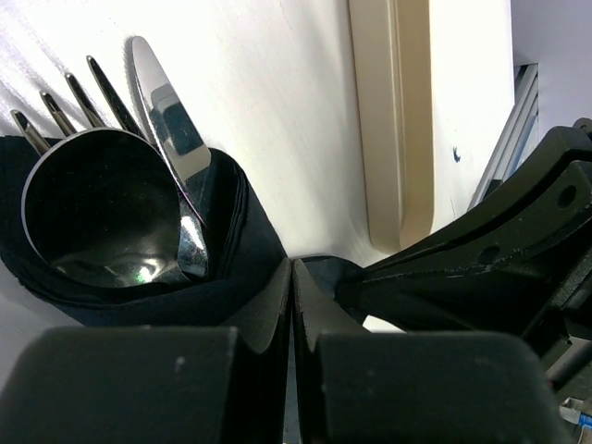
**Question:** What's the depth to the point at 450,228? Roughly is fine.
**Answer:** The depth is 0.16 meters.

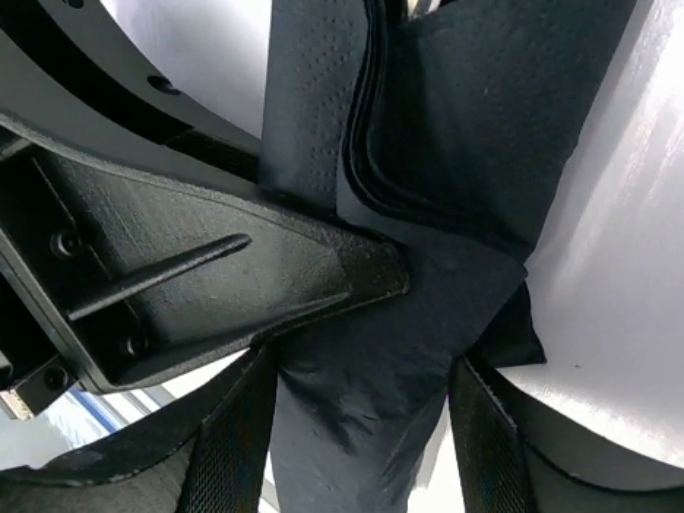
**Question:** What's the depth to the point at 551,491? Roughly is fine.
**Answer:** The depth is 0.06 meters.

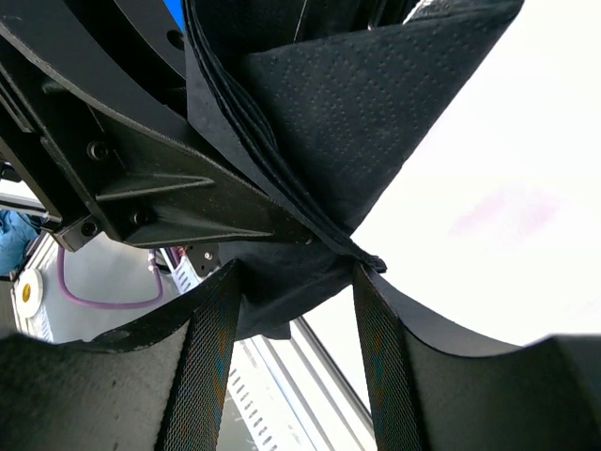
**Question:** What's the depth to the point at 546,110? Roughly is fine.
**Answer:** The depth is 0.32 meters.

